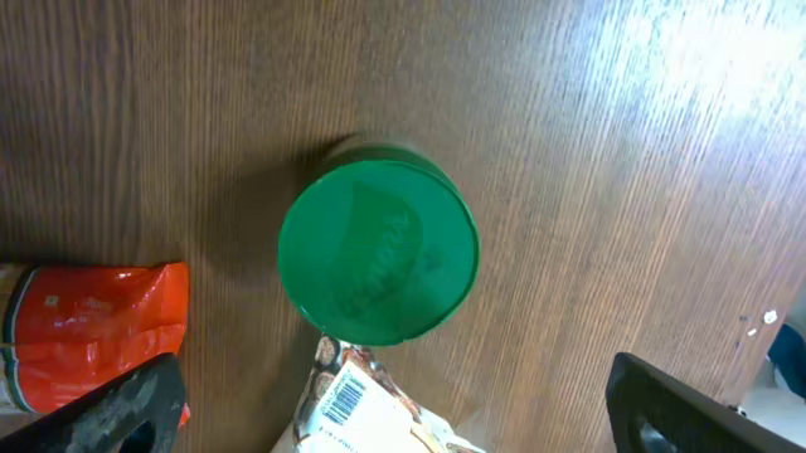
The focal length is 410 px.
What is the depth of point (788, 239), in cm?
23.6
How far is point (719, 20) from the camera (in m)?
0.196
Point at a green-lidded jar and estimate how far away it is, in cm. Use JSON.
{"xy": [379, 249], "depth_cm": 13.2}
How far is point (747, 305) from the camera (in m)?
0.249
